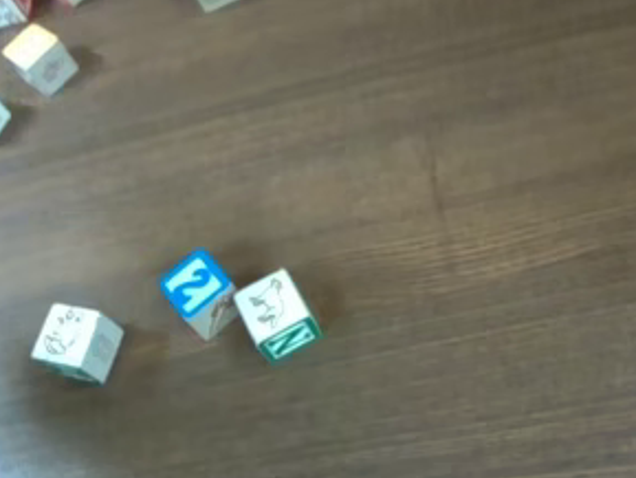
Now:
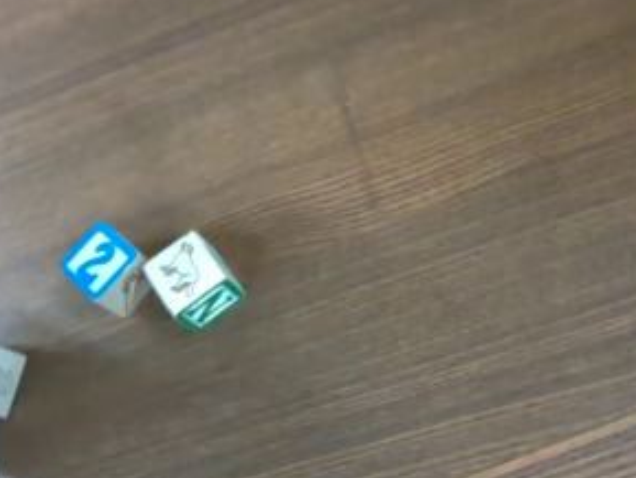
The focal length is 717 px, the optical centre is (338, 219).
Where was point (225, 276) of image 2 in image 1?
[307, 314]
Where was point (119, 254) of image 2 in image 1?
[214, 281]
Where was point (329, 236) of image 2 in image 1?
[405, 292]
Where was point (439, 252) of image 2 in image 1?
[507, 320]
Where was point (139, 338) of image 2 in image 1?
[220, 360]
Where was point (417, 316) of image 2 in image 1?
[480, 376]
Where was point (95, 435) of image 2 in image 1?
[167, 444]
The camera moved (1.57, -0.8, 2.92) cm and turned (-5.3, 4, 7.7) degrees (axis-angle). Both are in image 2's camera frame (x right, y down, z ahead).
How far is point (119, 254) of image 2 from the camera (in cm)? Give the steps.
Same point in image 1: (214, 281)
Lens distortion: small
With the camera's turn undone = (214, 281) rotated by (5.3, -4, -7.7) degrees = (168, 235)
Parallax in x = 168 - 119 = 49 px
Pixels from centre = 168 - 338 = -170 px
Depth = (focal length * move right - pixels from centre * move ahead) / parallax = (717 * 1.57 - (-170) * 2.92) / 49 = (1125.69 - (-496.4)) / 49 = 1622.09 / 49 = 33.1 cm
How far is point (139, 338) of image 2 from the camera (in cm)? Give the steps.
Same point in image 1: (220, 360)
Lens distortion: small
With the camera's turn undone = (220, 360) rotated by (5.3, -4, -7.7) degrees = (186, 311)
Parallax in x = 186 - 139 = 47 px
Pixels from centre = 186 - 338 = -152 px
Depth = (focal length * move right - pixels from centre * move ahead) / parallax = (717 * 1.57 - (-152) * 2.92) / 47 = (1125.69 - (-443.84)) / 47 = 1569.53 / 47 = 33.4 cm
